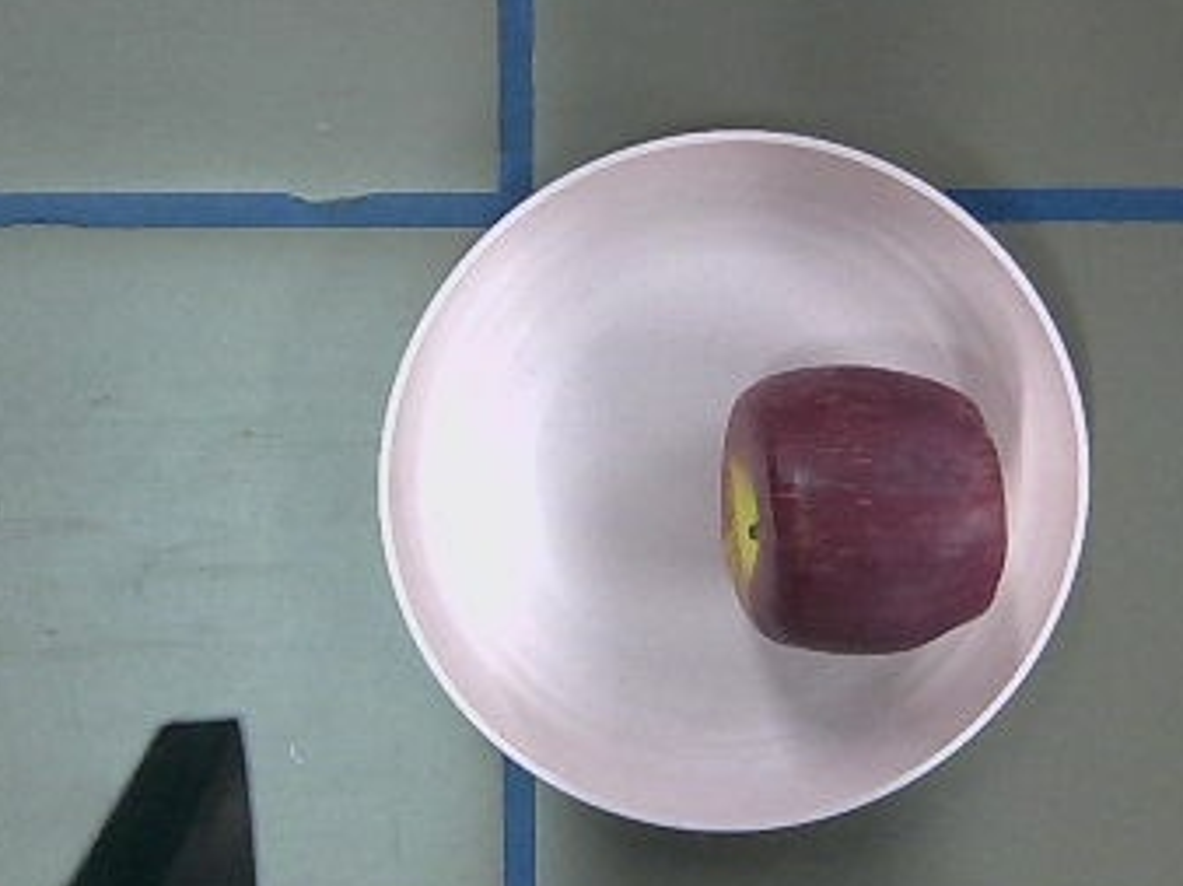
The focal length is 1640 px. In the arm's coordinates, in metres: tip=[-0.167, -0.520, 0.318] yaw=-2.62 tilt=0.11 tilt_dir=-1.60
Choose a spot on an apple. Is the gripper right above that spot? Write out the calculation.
Apple: at (859, 467)
Where the gripper would land: (626, 377)
Error right in the picture ≈ 0.054 m
Error up in the picture ≈ -0.015 m
Picture right, in the arm's axes = (cos(yaw), sin(yaw)) = (cos(-2.62), sin(-2.62)) = (-0.867, -0.498)
Picture up, in the arm's axes = (-sin(yaw), cos(yaw)) = (0.498, -0.867)
Move = error right * picture right + error up * picture up = 0.054 * (-0.867, -0.498) + (-0.015) * (0.498, -0.867) = (-0.054, -0.014) m
New position = tip + move = (-0.167, -0.520) + (-0.054, -0.014) = (-0.221, -0.534) m
Distance to move = sqrt((-0.054)^2 + (-0.014)^2) = 0.056 m
Lined up (within 0.02 m)? 0.056 >= 0.02, so no
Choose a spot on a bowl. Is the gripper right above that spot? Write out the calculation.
Bowl: at (579, 362)
Where the gripper would land: (626, 377)
Error right in the picture ≈ -0.014 m
Error up in the picture ≈ 0.004 m
Picture right, in the arm's axes = (cos(yaw), sin(yaw)) = (cos(-2.62), sin(-2.62)) = (-0.867, -0.498)
Picture up, in the arm's axes = (-sin(yaw), cos(yaw)) = (0.498, -0.867)
Move = error right * picture right + error up * picture up = -0.014 * (-0.867, -0.498) + 0.004 * (0.498, -0.867) = (0.014, 0.004) m
New position = tip + move = (-0.167, -0.520) + (0.014, 0.004) = (-0.153, -0.516) m
Distance to move = sqrt(0.014^2 + 0.004^2) = 0.015 m
Lined up (within 0.02 m)? 0.015 < 0.02, so yes
